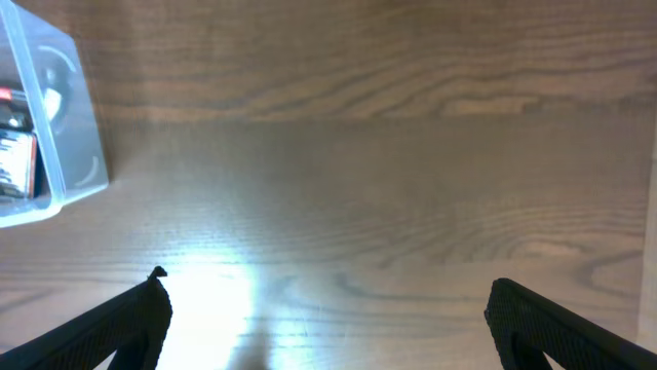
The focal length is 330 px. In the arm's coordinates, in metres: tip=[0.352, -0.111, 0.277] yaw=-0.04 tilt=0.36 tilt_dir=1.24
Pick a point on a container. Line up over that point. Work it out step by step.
Container: at (39, 61)
Spot straight below the gripper: (299, 191)
Error right in the image ≈ -0.221 m
Error up in the image ≈ 0.119 m
Image right, in the arm's axes = (cos(yaw), sin(yaw)) = (cos(-0.04), sin(-0.04)) = (0.999, -0.040)
Image up, in the arm's axes = (-sin(yaw), cos(yaw)) = (0.040, 0.999)
Move = error right × image right + error up × image up = -0.221 × (0.999, -0.040) + 0.119 × (0.040, 0.999) = (-0.216, 0.128) m
New position = tip + move = (0.352, -0.111) + (-0.216, 0.128) = (0.136, 0.017) m
Length of the move = √((-0.216)² + 0.128²) = 0.251 m
Lined up before moving (within 0.02 m)? 0.251 ≥ 0.02, so no
